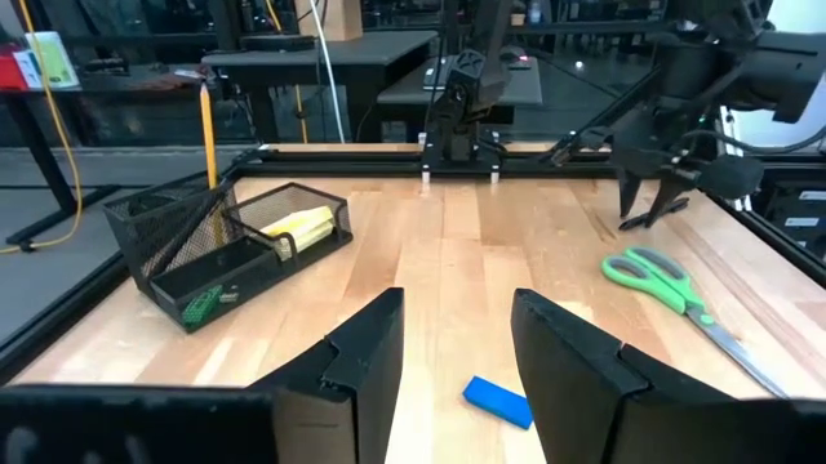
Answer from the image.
The displacement from the fingertips to the blue eraser in the end-effector frame is 4 cm to the right, 15 cm down and 14 cm forward.
Ignoring sideways offset, the black organizer seen at 204,262 is ahead of the fingertips along the approach axis by 29 cm.
The gripper's remaining advance to be level with the scissors is 29 cm.
